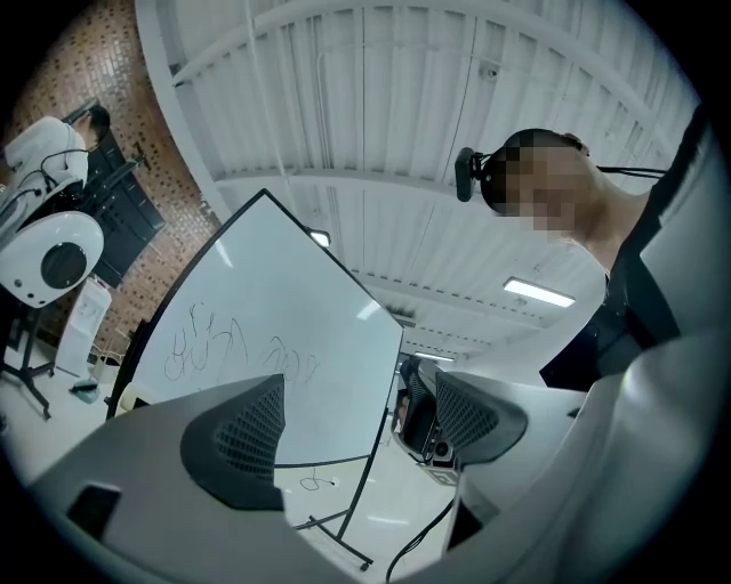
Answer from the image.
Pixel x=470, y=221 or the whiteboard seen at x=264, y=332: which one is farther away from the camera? pixel x=470, y=221
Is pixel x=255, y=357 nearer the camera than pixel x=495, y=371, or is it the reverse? pixel x=255, y=357
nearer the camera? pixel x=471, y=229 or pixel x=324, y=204 pixel x=471, y=229
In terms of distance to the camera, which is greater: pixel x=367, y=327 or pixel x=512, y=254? pixel x=512, y=254
